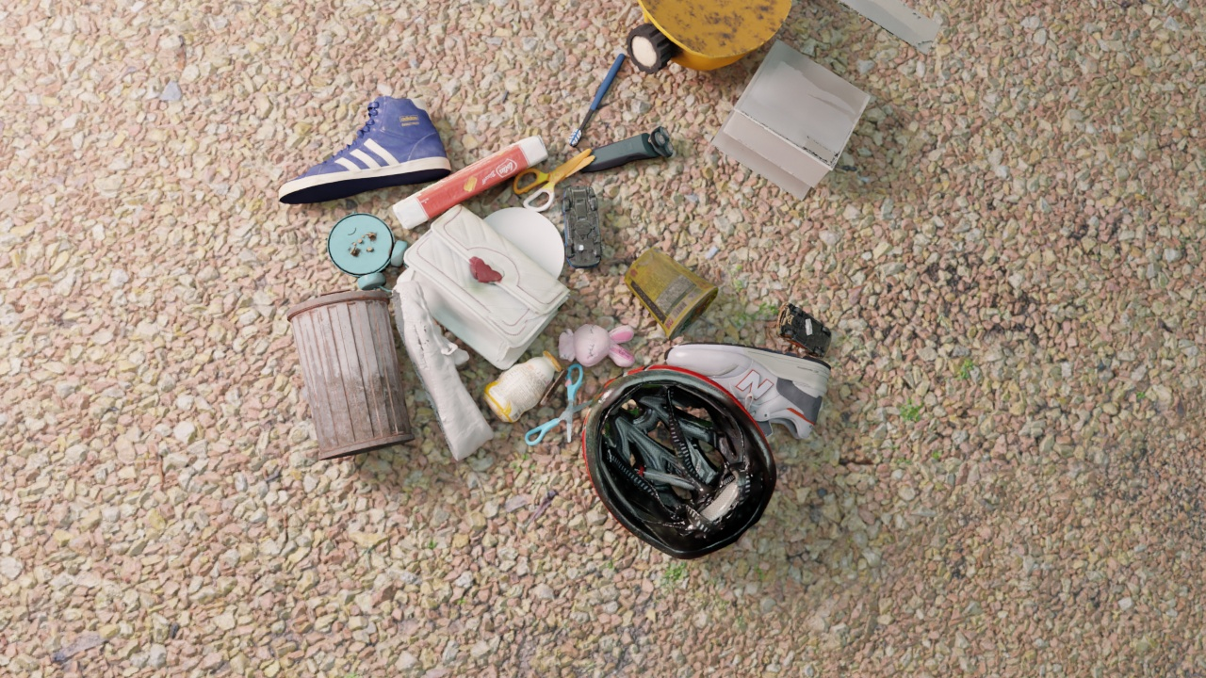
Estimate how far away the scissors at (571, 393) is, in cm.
116.6
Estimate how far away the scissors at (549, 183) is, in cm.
123.5
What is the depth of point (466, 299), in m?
1.103
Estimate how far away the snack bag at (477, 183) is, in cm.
120.1
